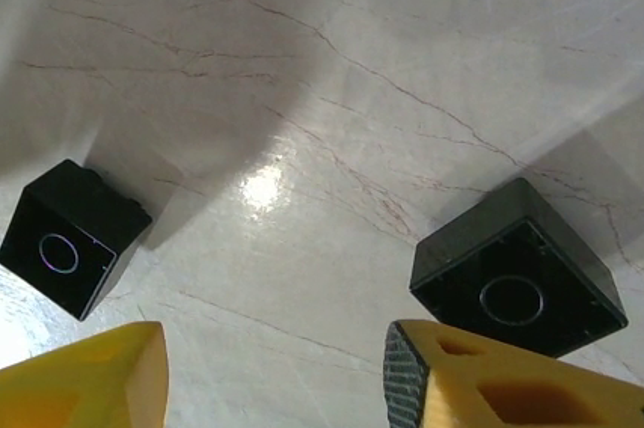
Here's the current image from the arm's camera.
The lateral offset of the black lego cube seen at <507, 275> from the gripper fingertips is 1.9 inches right.
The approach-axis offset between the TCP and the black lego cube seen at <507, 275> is 1.2 inches.
